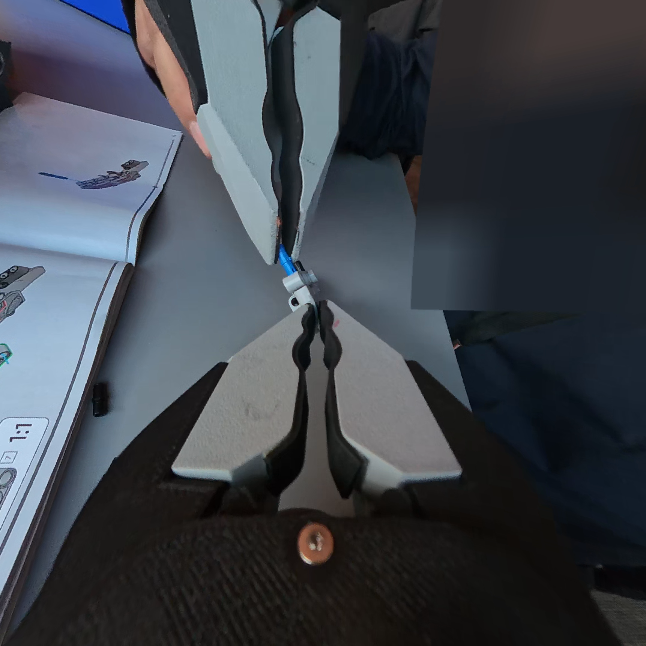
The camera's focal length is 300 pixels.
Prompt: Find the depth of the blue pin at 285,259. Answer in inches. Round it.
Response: 6

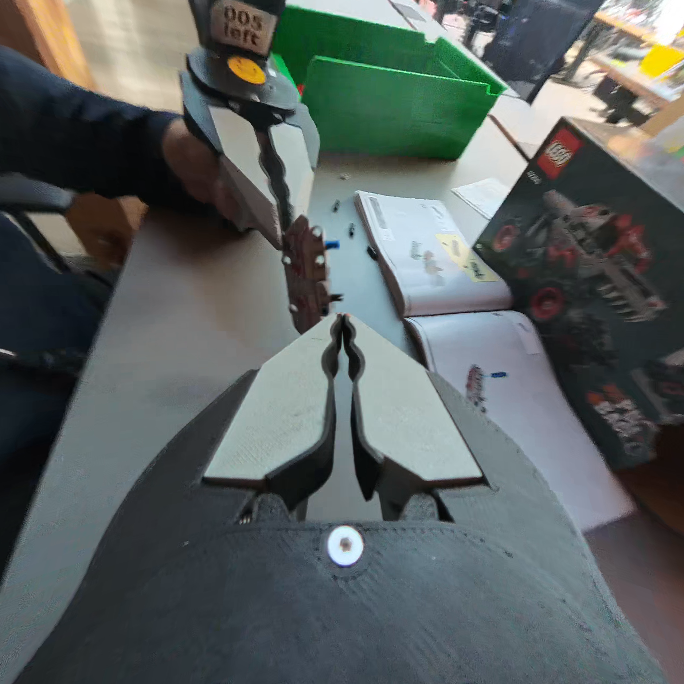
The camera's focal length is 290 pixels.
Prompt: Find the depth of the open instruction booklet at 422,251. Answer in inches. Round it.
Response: 13

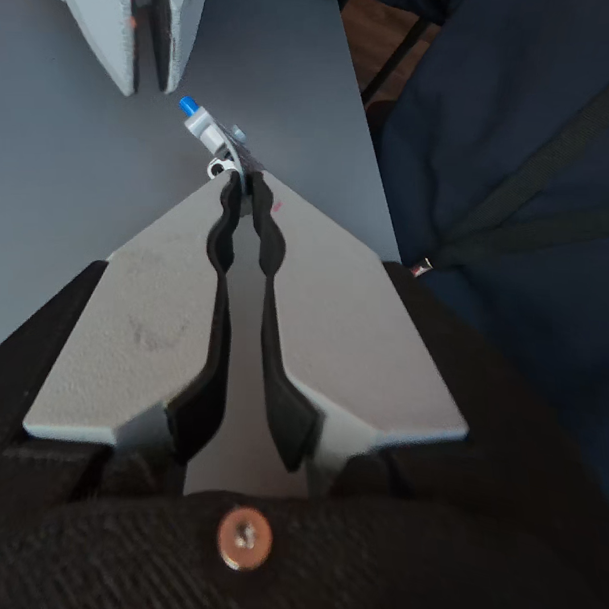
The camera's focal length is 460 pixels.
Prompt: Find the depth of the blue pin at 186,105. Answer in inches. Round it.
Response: 5

